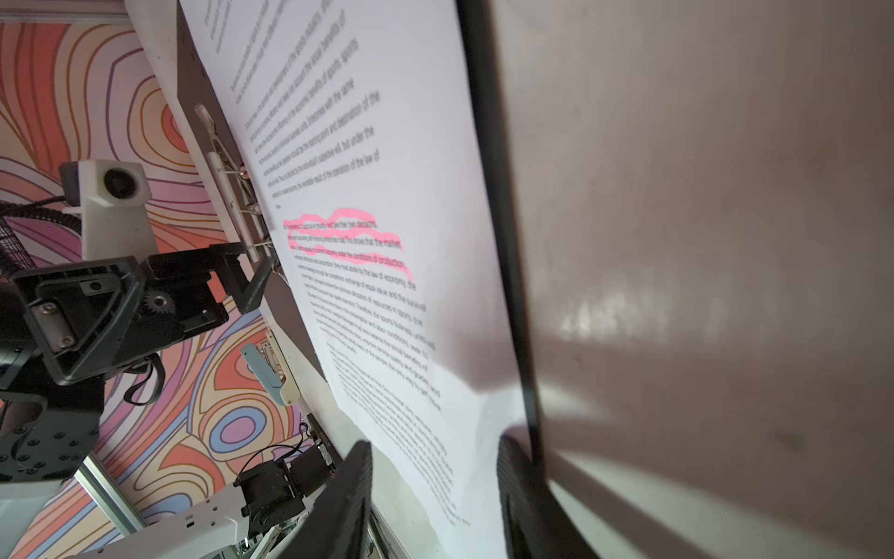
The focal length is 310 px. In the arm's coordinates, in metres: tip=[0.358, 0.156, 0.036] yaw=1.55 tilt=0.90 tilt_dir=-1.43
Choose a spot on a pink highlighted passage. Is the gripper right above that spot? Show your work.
Pink highlighted passage: at (327, 226)
Going straight down, the gripper lands at: (475, 416)
Offset right in the picture ≈ -0.094 m
Offset up in the picture ≈ 0.032 m
Picture right, in the arm's axes = (cos(yaw), sin(yaw)) = (cos(1.55), sin(1.55)) = (0.021, 1.000)
Picture up, in the arm's axes = (-sin(yaw), cos(yaw)) = (-1.000, 0.021)
Move = offset right × picture right + offset up × picture up = -0.094 × (0.021, 1.000) + 0.032 × (-1.000, 0.021) = (-0.034, -0.093) m
Target = tip + move = (0.358, 0.156) + (-0.034, -0.093) = (0.324, 0.063) m
Distance to move = √((-0.034)² + (-0.093)²) = 0.099 m
Lined up (within 0.02 m)? 0.099 ≥ 0.02, so no
